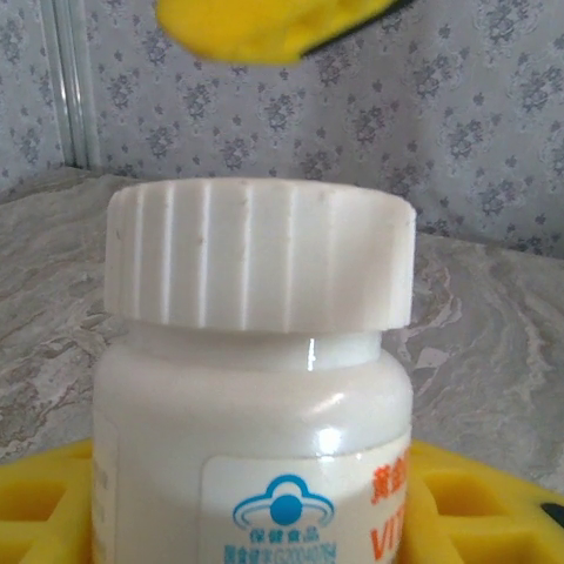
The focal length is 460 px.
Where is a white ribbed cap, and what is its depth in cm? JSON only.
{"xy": [274, 255], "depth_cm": 4.6}
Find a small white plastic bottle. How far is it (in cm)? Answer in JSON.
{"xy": [253, 408], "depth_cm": 4.8}
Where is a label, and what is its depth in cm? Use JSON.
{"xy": [328, 510], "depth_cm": 4.9}
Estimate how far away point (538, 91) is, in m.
0.508
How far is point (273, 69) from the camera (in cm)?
58.1
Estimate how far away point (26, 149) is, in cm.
62.5
